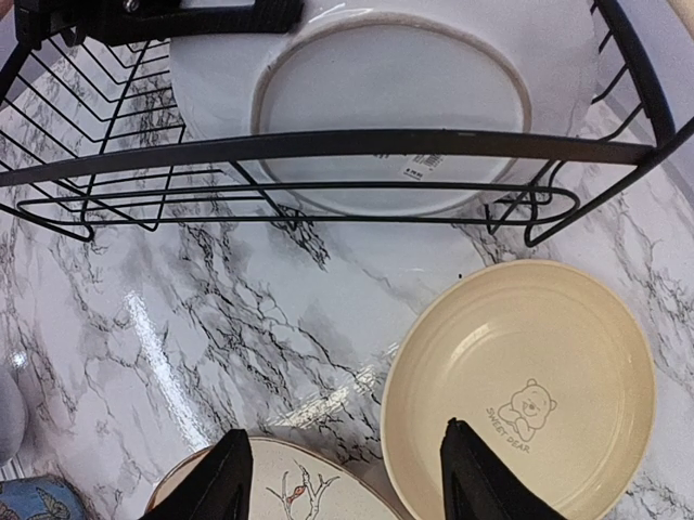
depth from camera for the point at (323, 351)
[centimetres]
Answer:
25.2 centimetres
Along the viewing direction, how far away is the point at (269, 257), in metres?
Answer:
0.278 metres
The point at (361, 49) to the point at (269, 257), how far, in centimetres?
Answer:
18.7 centimetres
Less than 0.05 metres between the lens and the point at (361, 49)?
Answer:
No
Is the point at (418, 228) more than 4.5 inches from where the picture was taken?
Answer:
Yes
